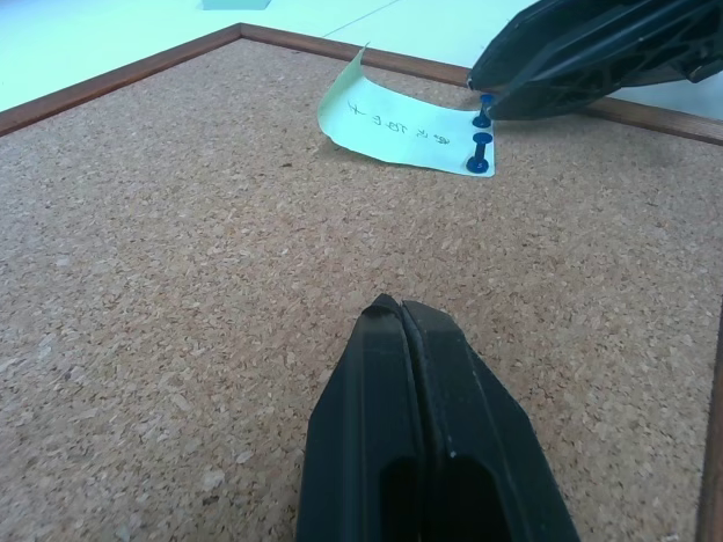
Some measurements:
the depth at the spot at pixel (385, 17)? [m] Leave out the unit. 0.351
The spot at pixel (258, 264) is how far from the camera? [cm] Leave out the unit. 14.2
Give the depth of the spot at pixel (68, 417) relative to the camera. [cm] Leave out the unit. 10.5
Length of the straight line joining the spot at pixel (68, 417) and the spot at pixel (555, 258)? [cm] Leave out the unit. 14.1
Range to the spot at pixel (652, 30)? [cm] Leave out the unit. 15.7
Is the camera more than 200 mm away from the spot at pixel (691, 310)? no
